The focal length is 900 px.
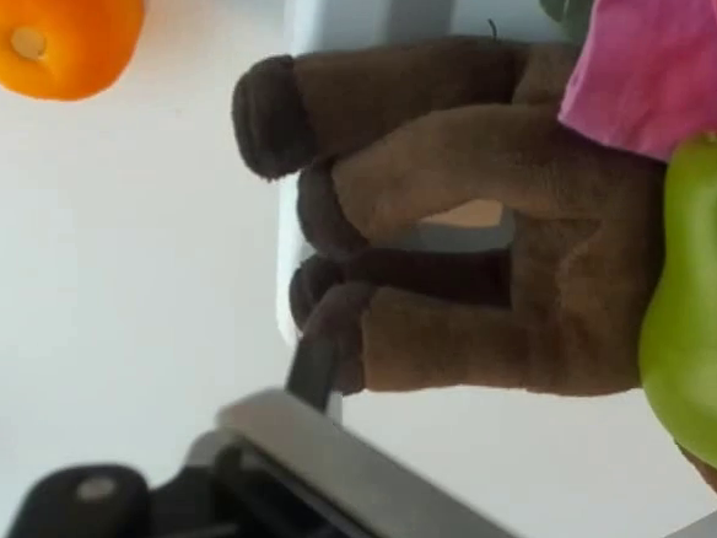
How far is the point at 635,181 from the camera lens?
0.763 feet

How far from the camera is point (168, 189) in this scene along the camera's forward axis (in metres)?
0.485

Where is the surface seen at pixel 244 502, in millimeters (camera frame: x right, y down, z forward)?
(-13, 27, 107)

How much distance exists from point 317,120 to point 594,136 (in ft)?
0.239

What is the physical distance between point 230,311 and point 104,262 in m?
0.077

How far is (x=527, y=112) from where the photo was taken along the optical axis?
230 mm

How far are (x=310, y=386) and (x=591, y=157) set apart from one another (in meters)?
0.124

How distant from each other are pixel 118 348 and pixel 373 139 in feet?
1.199

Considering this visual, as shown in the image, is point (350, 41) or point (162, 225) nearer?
point (350, 41)

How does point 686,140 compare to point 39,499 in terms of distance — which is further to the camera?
point 686,140

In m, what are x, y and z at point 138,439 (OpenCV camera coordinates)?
(-0.149, 0.116, 0.629)

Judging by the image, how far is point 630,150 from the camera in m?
0.225

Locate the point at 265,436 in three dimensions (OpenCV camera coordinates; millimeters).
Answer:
(-11, 21, 113)

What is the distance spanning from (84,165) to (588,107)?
0.325 m

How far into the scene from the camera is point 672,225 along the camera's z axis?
0.223m

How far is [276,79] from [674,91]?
10.2cm

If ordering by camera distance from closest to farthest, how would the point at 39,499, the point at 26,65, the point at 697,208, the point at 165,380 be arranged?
the point at 39,499
the point at 697,208
the point at 26,65
the point at 165,380

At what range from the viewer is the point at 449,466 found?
595 millimetres

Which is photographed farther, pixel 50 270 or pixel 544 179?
pixel 50 270

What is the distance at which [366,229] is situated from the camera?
0.832ft

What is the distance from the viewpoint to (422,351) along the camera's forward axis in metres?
0.257

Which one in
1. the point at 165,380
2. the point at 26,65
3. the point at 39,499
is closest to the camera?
the point at 39,499

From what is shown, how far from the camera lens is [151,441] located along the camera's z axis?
2.069 feet
